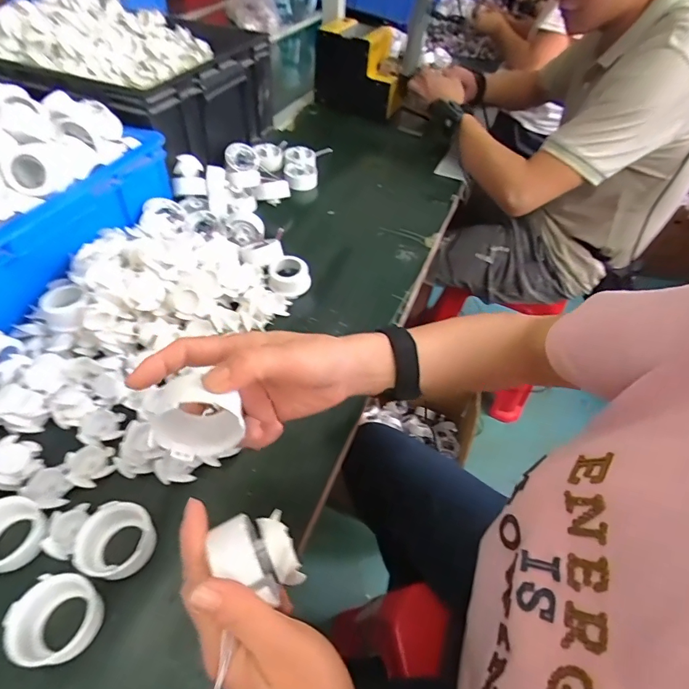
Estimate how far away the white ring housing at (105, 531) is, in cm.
34.4
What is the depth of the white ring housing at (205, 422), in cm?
25.9
